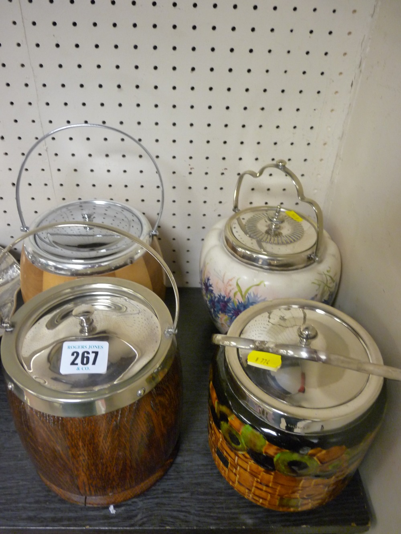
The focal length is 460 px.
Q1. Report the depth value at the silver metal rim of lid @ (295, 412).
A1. approximately 14.7 inches

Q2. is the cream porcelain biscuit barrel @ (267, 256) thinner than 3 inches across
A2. no

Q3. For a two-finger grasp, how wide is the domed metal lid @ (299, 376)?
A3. approximately 5.8 inches

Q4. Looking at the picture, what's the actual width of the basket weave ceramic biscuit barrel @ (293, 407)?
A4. approximately 5.9 inches

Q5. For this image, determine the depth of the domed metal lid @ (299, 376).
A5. approximately 15.6 inches

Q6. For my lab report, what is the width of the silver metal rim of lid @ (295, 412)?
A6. approximately 5.1 inches

